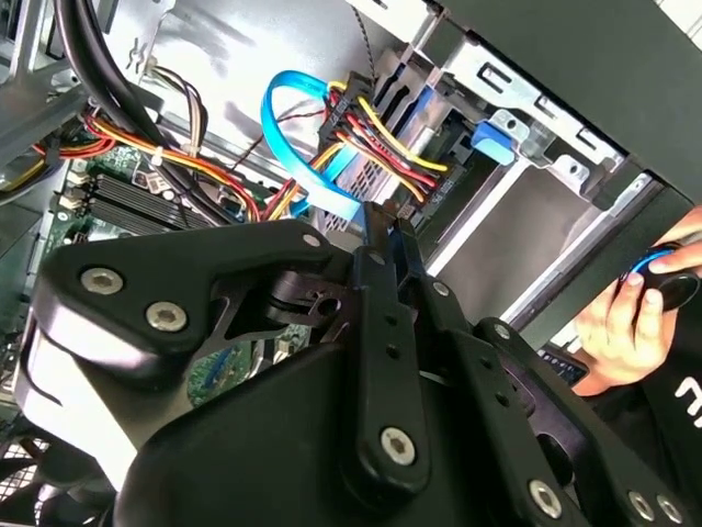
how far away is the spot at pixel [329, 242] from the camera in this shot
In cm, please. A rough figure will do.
12 centimetres
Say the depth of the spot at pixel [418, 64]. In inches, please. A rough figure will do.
9 inches
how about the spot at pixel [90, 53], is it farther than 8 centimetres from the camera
yes
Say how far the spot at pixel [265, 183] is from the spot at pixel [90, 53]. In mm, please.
170 millimetres
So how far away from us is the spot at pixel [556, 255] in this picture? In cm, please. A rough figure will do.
19 centimetres
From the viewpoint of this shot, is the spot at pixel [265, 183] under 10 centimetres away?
no
